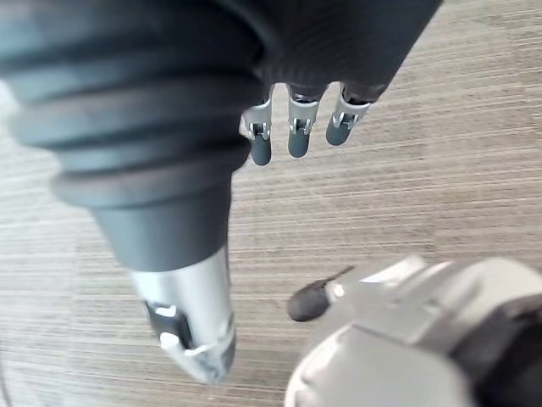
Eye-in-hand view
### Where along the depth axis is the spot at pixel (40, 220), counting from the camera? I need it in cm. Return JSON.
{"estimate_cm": 93.1}

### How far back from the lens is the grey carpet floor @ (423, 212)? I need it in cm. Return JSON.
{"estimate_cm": 62.6}

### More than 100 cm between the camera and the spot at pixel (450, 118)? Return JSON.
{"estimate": false}

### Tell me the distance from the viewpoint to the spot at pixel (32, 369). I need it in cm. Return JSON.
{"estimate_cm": 82.9}

